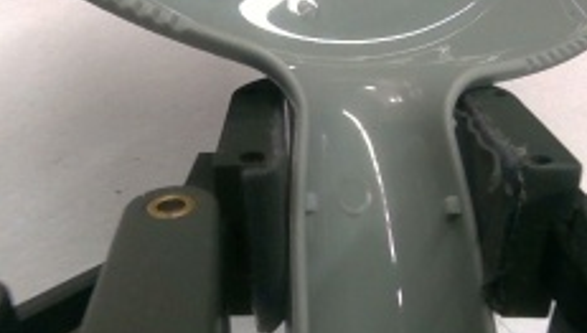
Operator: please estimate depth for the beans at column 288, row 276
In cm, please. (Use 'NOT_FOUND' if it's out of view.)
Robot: NOT_FOUND
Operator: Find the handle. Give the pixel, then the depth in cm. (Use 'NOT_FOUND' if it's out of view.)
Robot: column 384, row 291, 8.7 centimeters
